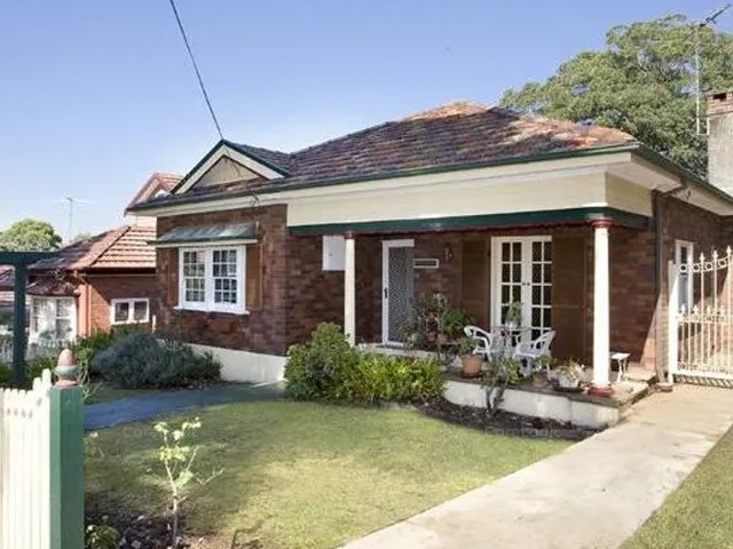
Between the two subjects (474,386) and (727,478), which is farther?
(474,386)

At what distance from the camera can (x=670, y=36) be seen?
94.6ft

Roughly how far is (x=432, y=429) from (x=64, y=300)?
14.7m

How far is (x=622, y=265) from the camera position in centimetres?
1046

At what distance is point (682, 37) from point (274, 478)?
30344mm

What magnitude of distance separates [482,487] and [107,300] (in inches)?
627

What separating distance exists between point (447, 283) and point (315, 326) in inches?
108

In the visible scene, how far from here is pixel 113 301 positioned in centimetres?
1887

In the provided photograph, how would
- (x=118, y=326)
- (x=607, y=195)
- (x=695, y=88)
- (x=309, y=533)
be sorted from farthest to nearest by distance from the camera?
(x=695, y=88)
(x=118, y=326)
(x=607, y=195)
(x=309, y=533)

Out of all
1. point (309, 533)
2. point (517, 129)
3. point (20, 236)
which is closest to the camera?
point (309, 533)

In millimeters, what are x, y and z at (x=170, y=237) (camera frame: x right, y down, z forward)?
(-4484, -851, 13848)

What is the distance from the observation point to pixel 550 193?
28.8 ft

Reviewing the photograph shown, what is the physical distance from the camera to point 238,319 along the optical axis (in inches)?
504

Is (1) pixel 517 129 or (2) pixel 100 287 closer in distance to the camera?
(1) pixel 517 129

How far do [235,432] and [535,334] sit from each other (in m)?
6.04

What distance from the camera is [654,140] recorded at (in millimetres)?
27659

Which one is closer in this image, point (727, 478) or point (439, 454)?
point (727, 478)

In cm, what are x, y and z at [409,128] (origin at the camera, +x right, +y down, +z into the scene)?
(88, -304, 1282)

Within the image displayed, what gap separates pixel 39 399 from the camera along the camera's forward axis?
2.98m

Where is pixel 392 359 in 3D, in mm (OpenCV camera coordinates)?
(413, 1390, 10043)

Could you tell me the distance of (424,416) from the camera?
8978 millimetres

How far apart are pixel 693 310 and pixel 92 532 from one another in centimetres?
1045

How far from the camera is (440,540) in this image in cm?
437
